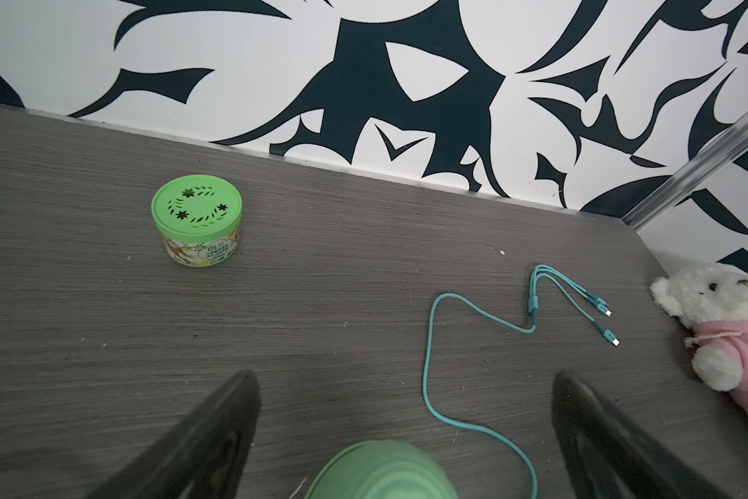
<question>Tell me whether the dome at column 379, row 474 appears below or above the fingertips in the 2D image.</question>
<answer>below</answer>
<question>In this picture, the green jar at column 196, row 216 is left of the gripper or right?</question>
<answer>left</answer>
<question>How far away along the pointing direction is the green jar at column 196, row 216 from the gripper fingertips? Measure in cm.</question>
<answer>17.4</answer>
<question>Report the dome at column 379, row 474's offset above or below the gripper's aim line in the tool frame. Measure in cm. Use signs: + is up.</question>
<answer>-8.3</answer>
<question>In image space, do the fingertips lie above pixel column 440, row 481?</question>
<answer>yes</answer>
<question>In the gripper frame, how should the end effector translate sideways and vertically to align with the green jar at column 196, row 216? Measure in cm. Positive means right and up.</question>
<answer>(-17.6, -3.3)</answer>
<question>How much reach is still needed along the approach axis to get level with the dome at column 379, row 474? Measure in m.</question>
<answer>0.017</answer>
